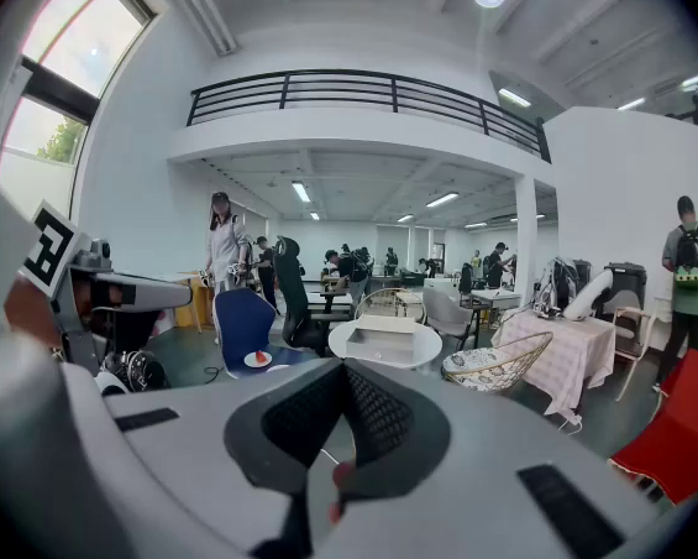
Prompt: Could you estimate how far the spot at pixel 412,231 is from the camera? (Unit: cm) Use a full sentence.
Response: From where the picture was taken, the spot at pixel 412,231 is about 544.8 cm away.

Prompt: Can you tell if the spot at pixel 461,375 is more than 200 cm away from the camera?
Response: No

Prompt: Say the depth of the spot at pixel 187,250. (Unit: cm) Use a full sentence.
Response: The distance from the camera to the spot at pixel 187,250 is 253.8 cm.

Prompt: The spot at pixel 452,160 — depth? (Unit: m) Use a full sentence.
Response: The camera sees the spot at pixel 452,160 at a depth of 2.072 m.

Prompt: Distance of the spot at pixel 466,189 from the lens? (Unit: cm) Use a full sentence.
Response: Relative to the camera, the spot at pixel 466,189 sits at a depth of 350.1 cm.

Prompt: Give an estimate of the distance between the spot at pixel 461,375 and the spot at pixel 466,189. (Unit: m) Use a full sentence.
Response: A straight line from the spot at pixel 461,375 to the spot at pixel 466,189 would be 4.207 m long.

